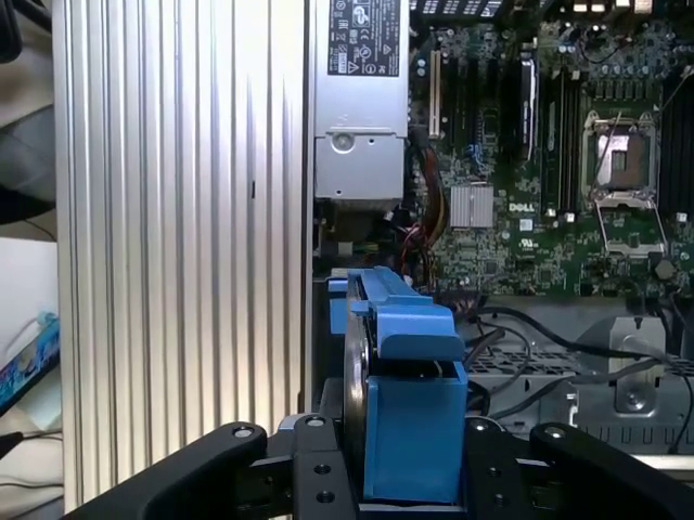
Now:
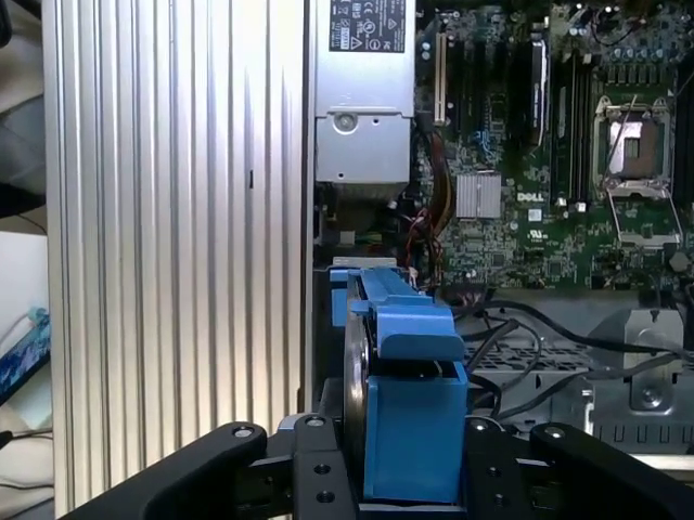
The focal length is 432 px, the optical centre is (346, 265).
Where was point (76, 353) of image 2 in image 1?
[85, 357]
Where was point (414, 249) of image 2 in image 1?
[410, 258]
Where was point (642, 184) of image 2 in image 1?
[629, 195]
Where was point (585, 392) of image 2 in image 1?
[569, 396]
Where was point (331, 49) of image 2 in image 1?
[329, 73]
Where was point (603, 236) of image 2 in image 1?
[591, 245]
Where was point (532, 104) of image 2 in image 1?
[522, 121]
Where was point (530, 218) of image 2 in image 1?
[522, 227]
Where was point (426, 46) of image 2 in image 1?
[422, 62]
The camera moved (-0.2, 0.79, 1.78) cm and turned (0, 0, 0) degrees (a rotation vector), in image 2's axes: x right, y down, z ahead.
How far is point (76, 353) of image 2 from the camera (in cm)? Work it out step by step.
Match in image 1: (85, 357)
Lens distortion: small
Without the rotation = (85, 357) rotated by (0, 0, 0) degrees = (85, 357)
Shift in x = 85 - 76 = 9 px, too small to triangulate
Depth by eye ~ 45.1 cm
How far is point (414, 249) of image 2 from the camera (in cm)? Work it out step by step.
Match in image 1: (410, 258)
Lens distortion: small
Without the rotation = (410, 258) rotated by (0, 0, 0) degrees = (410, 258)
Shift in y = 258 - 249 = 9 px, too small to triangulate
Depth by eye ~ 39.0 cm
